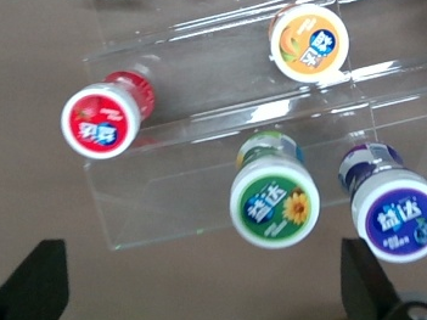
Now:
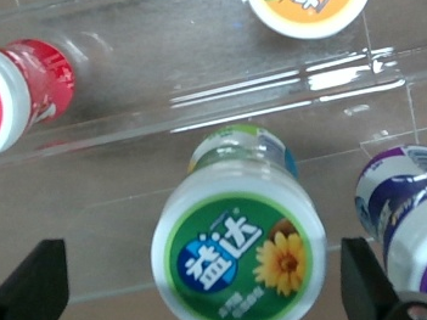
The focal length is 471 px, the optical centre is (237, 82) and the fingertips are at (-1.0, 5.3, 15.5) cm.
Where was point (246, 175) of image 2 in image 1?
[277, 165]
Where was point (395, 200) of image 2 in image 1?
[358, 176]
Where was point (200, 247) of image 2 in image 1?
[255, 201]
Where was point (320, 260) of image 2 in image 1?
[315, 206]
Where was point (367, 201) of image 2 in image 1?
[345, 176]
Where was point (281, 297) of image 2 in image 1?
[296, 225]
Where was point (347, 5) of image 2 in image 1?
[333, 63]
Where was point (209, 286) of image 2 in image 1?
[260, 220]
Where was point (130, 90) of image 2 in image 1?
[192, 102]
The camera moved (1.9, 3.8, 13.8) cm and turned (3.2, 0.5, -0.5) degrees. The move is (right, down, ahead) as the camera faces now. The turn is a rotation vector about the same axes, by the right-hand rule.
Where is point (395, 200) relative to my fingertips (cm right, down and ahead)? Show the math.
In image 1: (358, 176)
Lens distortion: small
Corrected for the turn = (358, 176) rotated by (-3.2, -0.5, 0.5) degrees = (354, 205)
Disparity in x = 354 - 395 = -41 px
Pixels from centre = 354 - 237 = 117 px
Depth = (focal length * move right - pixels from centre * move ahead) / disparity = (471 * 1.9 - 117 * 13.8) / (-41) = (894.9 - 1614.6) / (-41) = -719.7 / (-41) = 17.6 cm
Right of the camera = (x - centre x) * depth / focal length = (395 - 237) * 17.6 / 471 = 5.9 cm
Down from the camera = (y - centre y) * depth / focal length = (200 - 82) * 17.6 / 471 = 4.4 cm
From the fingertips = (right, down, depth) - fingertips = (5.9, 4.4, 17.6) - (-1.0, 5.3, 15.5) = (6.9, -0.9, 2.1) cm
Is that point where the fingertips would close? no
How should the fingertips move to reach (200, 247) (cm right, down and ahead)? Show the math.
In image 1: (255, 201)
Lens distortion: small
Corrected for the turn = (255, 201) rotated by (-3.2, -0.5, 0.5) degrees = (250, 230)
Disparity in x = 250 - 200 = 50 px
Pixels from centre = 250 - 237 = 13 px
Depth = (focal length * move right - pixels from centre * move ahead) / disparity = (471 * 1.9 - 13 * 13.8) / 50 = (894.9 - 179.4) / 50 = 715.5 / 50 = 14.3 cm
Right of the camera = (x - centre x) * depth / focal length = (200 - 237) * 14.3 / 471 = -1.1 cm
Down from the camera = (y - centre y) * depth / focal length = (247 - 82) * 14.3 / 471 = 5.0 cm
From the fingertips = (right, down, depth) - fingertips = (-1.1, 5.0, 14.3) - (-1.0, 5.3, 15.5) = (-0.1, -0.3, -1.2) cm
Is that point where the fingertips would close? yes
